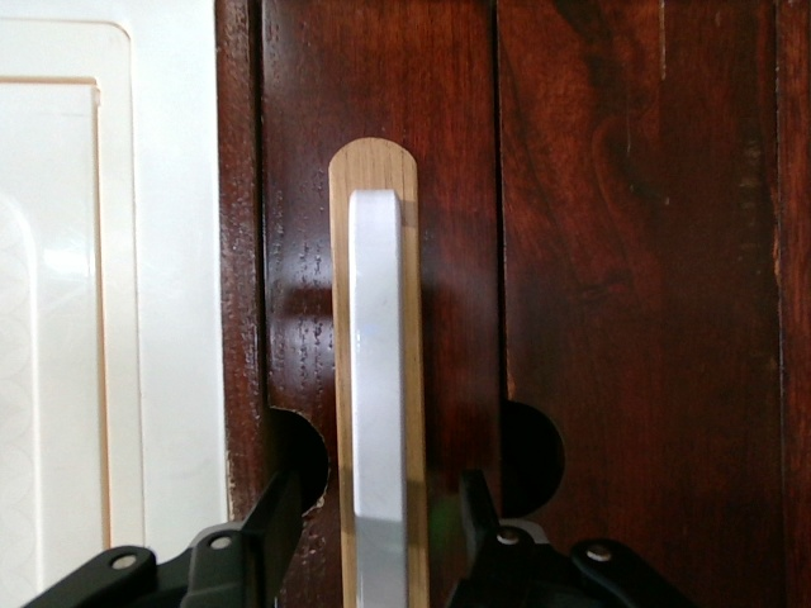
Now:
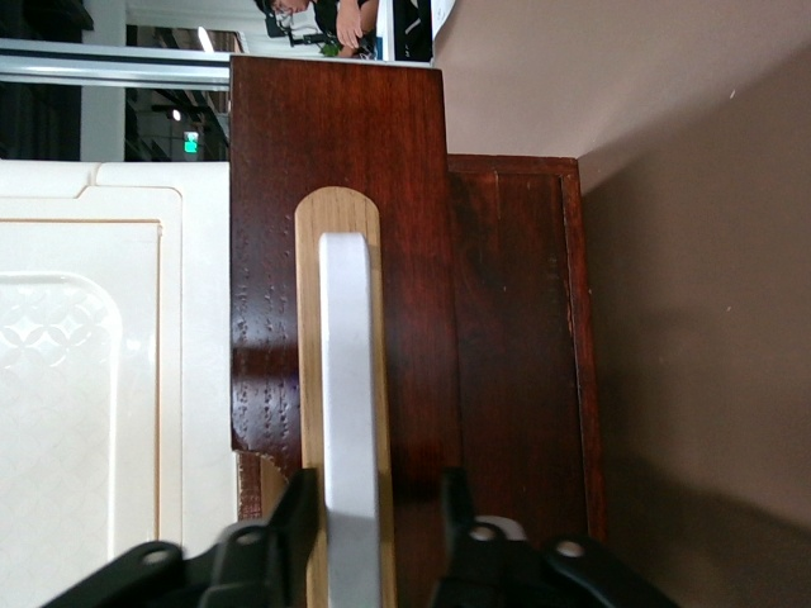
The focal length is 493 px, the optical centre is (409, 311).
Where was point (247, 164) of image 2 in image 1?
moved
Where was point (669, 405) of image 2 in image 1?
out of view
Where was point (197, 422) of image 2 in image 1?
[163, 409]
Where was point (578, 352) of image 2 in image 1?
[787, 311]
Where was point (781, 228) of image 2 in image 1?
out of view
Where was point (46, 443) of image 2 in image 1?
out of view
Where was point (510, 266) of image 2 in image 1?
[677, 163]
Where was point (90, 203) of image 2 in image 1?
out of view
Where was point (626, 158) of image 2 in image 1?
out of view
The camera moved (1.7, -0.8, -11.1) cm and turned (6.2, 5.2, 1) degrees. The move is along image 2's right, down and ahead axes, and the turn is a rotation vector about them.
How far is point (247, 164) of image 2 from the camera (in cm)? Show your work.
In image 1: it moved, so can't triangulate
Estimated depth ≈ 17.7 cm
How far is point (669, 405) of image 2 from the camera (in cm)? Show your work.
In image 1: out of view, so can't triangulate
Estimated depth ≈ 23.1 cm
